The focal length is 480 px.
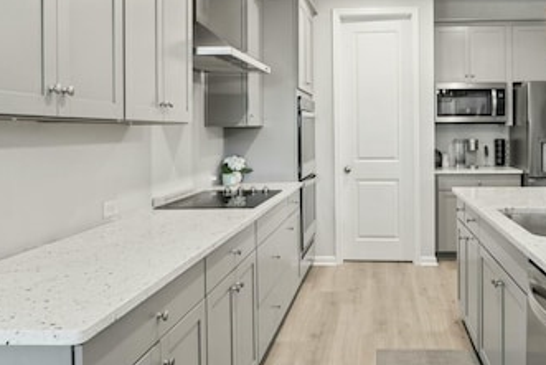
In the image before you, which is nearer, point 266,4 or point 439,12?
point 266,4

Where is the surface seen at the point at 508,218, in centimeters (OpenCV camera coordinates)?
(112, 18, 214)

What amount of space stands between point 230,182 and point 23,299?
2.33 meters

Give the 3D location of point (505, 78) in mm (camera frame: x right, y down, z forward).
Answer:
(2477, -1098, 4636)

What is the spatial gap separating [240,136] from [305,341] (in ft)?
5.70

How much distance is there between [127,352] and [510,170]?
420 centimetres

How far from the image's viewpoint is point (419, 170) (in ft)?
14.6

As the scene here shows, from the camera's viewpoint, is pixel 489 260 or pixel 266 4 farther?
pixel 266 4

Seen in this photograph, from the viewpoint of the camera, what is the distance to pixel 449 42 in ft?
15.6

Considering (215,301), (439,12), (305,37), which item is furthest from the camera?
(439,12)

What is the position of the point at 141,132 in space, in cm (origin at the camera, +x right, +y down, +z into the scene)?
(-68, -28, 272)

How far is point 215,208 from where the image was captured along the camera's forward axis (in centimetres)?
268

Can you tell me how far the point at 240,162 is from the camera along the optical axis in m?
3.71

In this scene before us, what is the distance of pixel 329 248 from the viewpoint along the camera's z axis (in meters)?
4.74

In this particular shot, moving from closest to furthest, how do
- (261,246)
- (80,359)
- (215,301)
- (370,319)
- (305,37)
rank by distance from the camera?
(80,359), (215,301), (261,246), (370,319), (305,37)

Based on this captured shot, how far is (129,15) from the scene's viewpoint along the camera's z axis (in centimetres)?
186

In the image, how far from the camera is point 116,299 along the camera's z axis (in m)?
1.30

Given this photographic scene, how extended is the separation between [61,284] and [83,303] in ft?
0.69

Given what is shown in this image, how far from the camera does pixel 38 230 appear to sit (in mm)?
1985

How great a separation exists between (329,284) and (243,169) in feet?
4.10

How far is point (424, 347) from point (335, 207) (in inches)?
76.6

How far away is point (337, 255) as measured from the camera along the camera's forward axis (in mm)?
4742
